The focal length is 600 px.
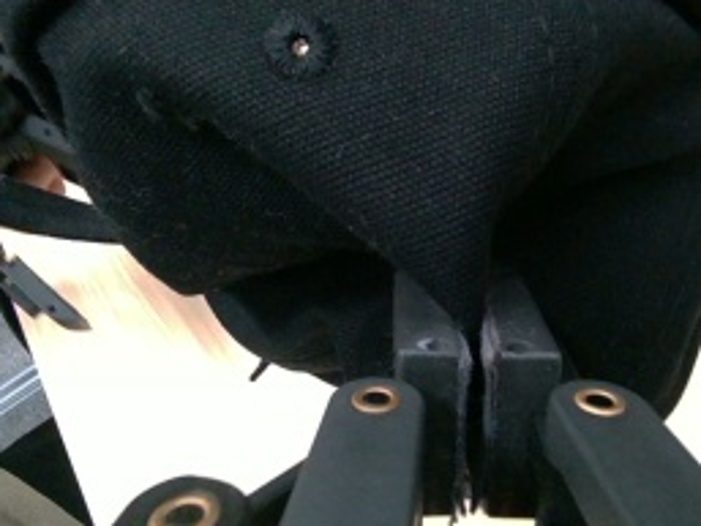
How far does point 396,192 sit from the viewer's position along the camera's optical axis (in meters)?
0.075

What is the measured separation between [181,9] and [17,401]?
58.47 inches

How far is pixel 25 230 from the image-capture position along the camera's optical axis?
1.082 ft

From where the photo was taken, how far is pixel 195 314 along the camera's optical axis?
1.303 ft

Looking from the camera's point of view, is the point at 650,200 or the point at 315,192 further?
the point at 650,200

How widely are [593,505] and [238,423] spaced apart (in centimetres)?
29.1

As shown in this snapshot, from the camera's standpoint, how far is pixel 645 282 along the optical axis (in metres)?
0.105

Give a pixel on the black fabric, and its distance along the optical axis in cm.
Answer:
(388, 107), 7.4 cm

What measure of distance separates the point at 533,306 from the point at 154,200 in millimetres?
60

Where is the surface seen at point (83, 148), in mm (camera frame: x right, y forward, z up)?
(-39, 89, 17)

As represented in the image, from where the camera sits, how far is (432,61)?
73 mm

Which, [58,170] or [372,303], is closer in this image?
[372,303]

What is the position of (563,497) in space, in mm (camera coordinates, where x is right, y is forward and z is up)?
(26, 71, -29)

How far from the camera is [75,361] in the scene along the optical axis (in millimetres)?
406

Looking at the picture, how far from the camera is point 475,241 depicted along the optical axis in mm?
76

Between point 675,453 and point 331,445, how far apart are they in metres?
0.036

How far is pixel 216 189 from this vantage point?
9.1cm

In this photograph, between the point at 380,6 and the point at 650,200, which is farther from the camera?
the point at 650,200
